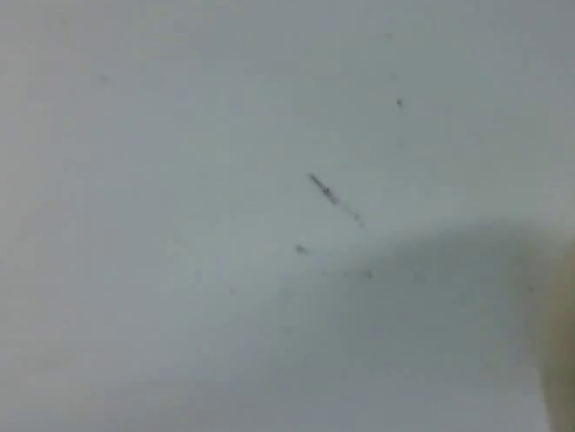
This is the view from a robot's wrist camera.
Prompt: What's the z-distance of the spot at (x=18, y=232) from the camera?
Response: The distance from the camera to the spot at (x=18, y=232) is 174 mm.

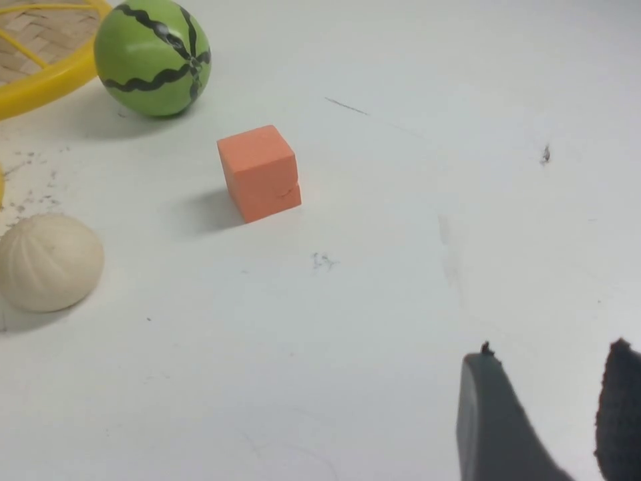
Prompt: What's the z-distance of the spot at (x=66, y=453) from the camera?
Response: The distance from the camera to the spot at (x=66, y=453) is 246 mm.

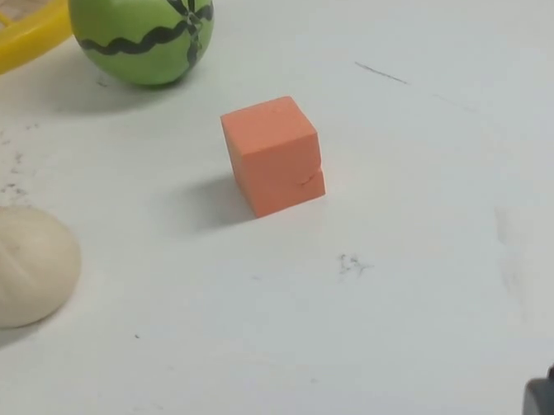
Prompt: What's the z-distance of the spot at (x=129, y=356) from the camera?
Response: The distance from the camera to the spot at (x=129, y=356) is 292 mm.

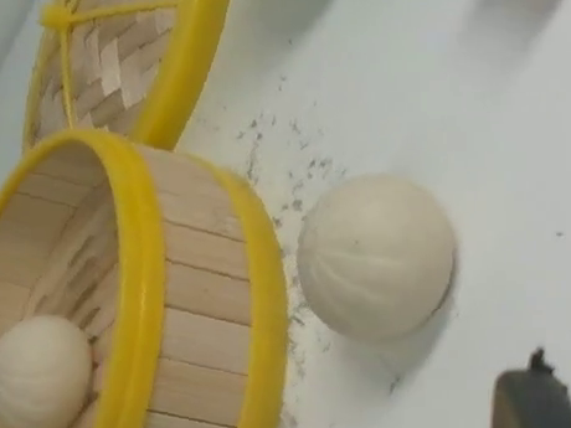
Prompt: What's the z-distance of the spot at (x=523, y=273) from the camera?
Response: The distance from the camera to the spot at (x=523, y=273) is 322 mm.

